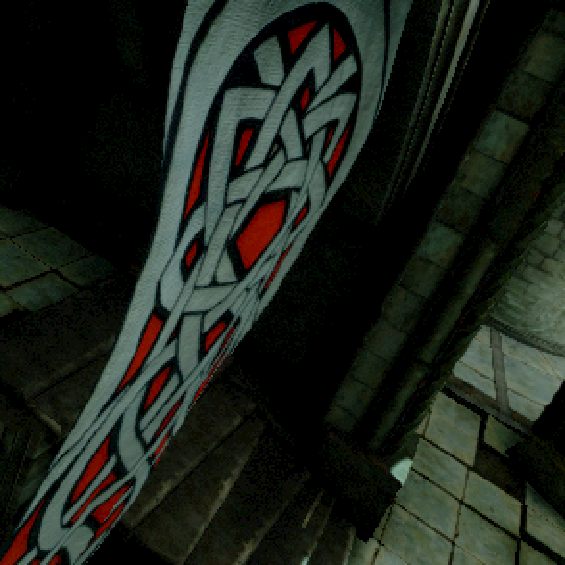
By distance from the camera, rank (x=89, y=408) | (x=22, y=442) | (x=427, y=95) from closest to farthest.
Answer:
(x=89, y=408) < (x=427, y=95) < (x=22, y=442)

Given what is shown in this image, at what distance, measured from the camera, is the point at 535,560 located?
852 cm

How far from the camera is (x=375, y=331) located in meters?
6.81

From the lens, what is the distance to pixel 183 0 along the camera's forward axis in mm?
5999

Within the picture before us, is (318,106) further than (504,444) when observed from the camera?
No

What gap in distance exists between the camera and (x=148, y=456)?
2.93m

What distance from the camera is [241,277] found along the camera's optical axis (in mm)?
2357

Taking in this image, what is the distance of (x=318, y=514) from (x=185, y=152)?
6.32 m

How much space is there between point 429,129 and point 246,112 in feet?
13.9

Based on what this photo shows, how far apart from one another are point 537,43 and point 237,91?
4651mm

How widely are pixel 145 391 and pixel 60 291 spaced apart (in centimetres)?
533

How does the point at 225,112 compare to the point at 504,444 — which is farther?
the point at 504,444

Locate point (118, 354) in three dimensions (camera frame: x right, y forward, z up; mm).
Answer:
(-470, 1753, -194)

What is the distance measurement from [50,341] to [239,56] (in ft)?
17.3

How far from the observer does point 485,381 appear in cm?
1231

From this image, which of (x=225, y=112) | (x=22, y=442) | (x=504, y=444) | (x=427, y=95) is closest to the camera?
(x=225, y=112)

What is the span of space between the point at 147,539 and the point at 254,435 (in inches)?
76.8

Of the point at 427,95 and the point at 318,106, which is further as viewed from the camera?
the point at 427,95

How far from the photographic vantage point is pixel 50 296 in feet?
23.0

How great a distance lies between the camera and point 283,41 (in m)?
1.81

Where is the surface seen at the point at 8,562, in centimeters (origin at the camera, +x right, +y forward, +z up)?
(-99, 230, -98)

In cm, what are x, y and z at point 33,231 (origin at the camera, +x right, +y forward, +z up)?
(-333, 794, 70)

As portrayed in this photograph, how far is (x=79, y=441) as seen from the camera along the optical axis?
2006mm
